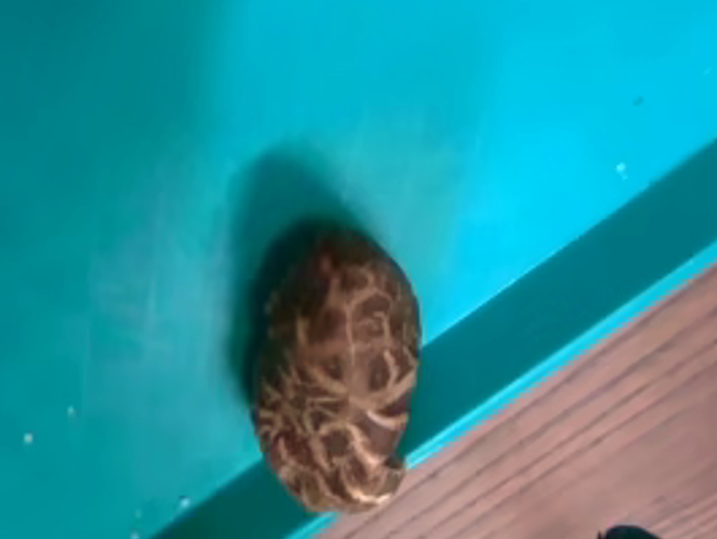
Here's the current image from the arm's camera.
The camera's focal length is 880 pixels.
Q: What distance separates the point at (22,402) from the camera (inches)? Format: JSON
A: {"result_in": 7.2}
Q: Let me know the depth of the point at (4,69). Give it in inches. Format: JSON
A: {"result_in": 5.9}
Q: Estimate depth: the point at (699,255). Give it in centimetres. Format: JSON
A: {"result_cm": 19.7}
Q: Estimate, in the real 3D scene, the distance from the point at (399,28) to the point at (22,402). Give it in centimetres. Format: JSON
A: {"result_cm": 11.0}
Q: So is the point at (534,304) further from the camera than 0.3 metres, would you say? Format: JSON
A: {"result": false}
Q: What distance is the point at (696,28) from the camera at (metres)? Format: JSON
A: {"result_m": 0.192}
